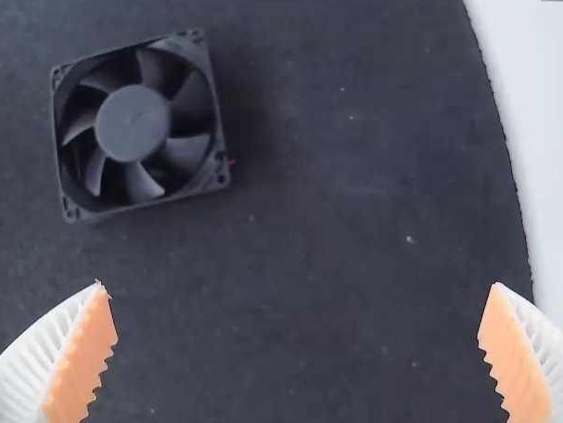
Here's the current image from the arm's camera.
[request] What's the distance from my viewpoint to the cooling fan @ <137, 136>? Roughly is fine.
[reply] 25 cm.
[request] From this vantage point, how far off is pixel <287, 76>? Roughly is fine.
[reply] 29 cm.
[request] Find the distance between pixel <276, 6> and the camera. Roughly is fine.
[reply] 30 cm.
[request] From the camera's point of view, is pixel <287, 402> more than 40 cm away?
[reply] No.
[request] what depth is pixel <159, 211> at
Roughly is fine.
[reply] 28 cm.
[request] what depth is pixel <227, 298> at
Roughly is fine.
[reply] 28 cm.
